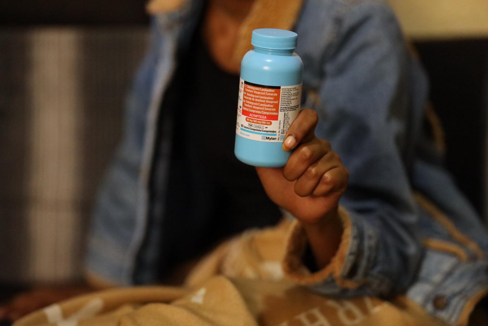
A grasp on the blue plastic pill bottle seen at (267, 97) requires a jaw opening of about 5.5cm.
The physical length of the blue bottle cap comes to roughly 4.1cm.
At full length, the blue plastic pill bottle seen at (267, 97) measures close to 12.3cm.
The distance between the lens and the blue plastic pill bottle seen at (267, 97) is 66.4cm.
